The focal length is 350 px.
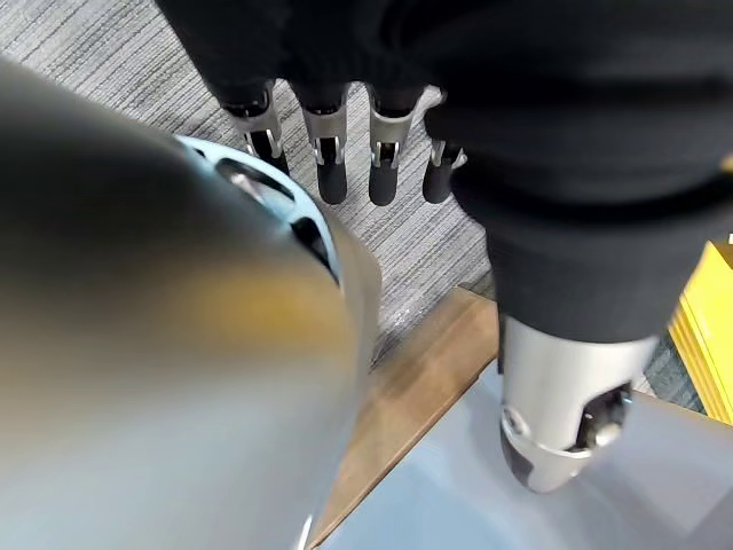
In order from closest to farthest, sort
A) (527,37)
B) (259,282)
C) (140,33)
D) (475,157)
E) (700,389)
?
1. (527,37)
2. (475,157)
3. (259,282)
4. (140,33)
5. (700,389)

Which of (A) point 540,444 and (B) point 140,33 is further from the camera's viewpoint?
(B) point 140,33

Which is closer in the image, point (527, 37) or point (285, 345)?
point (527, 37)

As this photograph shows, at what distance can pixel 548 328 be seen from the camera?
0.081 m

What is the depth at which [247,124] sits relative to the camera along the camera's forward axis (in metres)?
0.146

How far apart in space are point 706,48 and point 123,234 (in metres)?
0.101

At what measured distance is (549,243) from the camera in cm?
6.5

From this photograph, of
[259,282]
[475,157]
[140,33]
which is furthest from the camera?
[140,33]

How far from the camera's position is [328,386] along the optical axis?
108mm

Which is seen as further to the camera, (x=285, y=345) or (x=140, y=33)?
(x=140, y=33)

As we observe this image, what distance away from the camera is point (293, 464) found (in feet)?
0.302

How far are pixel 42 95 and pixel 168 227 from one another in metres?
0.043

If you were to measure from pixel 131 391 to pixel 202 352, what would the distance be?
0.014 m

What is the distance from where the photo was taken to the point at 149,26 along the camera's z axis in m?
0.437

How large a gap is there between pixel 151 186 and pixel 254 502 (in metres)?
0.078

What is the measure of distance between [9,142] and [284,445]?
86 millimetres

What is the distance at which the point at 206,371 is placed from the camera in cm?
7.2

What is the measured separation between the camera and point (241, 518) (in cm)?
7.8

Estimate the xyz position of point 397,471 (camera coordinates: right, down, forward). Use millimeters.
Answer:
(30, 257, 478)

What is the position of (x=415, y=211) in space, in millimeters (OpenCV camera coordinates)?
(61, -116, 542)

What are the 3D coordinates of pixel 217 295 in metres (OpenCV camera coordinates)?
(-0.038, 0.002, 0.082)

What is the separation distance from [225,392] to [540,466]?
0.476 ft

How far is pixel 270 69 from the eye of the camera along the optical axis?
95 mm
